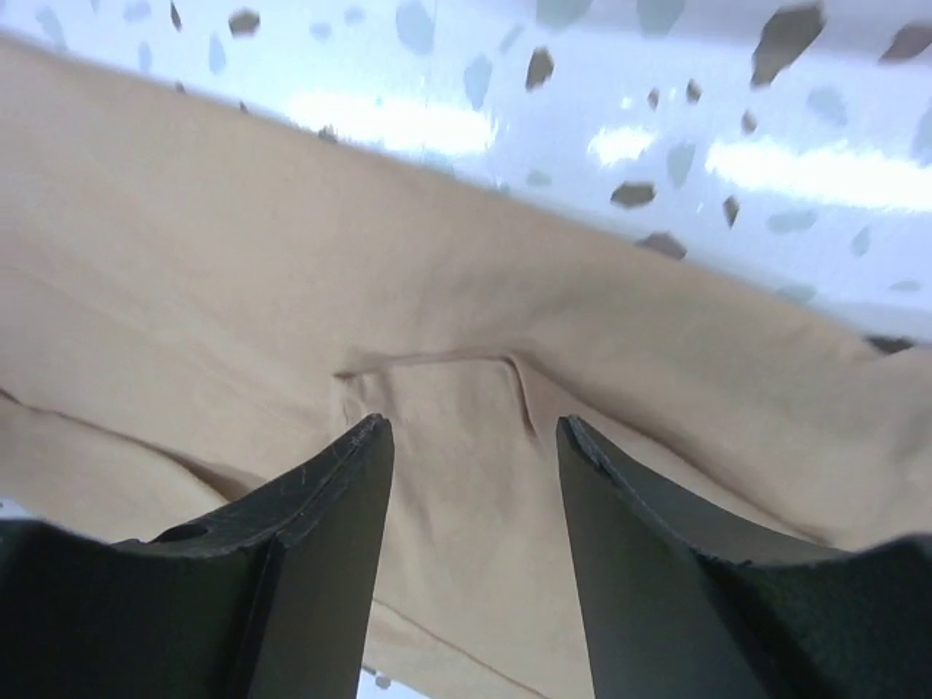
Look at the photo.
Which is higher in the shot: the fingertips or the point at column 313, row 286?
The point at column 313, row 286 is higher in the shot.
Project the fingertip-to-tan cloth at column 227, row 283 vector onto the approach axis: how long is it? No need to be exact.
95 mm in the pointing direction.
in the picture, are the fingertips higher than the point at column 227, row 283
No.
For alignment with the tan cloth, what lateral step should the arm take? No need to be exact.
Roughly 103 mm left.
